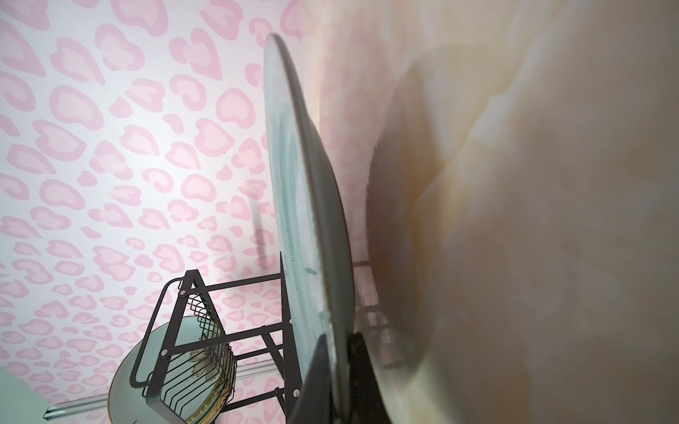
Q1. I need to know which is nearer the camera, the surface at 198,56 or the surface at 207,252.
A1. The surface at 198,56.

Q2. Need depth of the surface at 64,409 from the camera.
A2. 82.9 cm.

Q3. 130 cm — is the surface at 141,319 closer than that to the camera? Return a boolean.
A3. True

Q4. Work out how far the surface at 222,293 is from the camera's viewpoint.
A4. 72.6 cm.

